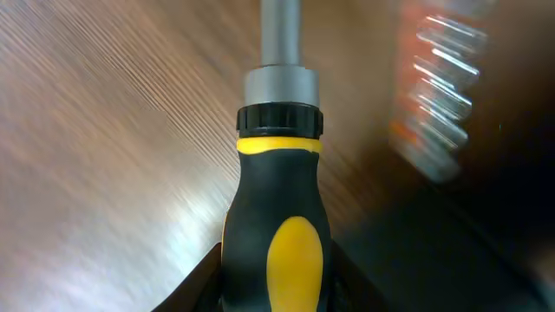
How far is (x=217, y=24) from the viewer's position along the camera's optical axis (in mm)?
117

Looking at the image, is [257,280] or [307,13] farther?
[307,13]

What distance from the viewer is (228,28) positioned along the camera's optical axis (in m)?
0.12

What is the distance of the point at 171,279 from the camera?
190mm

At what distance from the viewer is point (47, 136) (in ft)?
0.44

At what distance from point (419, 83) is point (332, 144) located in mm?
52

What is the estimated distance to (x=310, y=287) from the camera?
0.238ft

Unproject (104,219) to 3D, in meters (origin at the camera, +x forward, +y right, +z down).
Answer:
(0.160, -0.099, 0.036)

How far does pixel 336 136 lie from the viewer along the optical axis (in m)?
0.15

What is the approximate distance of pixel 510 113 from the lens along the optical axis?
15.3 centimetres

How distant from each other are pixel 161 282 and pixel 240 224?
15.0 cm

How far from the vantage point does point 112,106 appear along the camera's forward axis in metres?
0.13

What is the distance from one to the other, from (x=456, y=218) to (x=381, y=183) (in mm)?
42

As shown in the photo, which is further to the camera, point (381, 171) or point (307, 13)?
point (381, 171)

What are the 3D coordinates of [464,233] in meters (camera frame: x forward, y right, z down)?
(0.140, 0.093, 0.038)

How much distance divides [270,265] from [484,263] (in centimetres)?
11.1

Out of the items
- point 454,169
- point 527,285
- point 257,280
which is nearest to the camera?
point 257,280
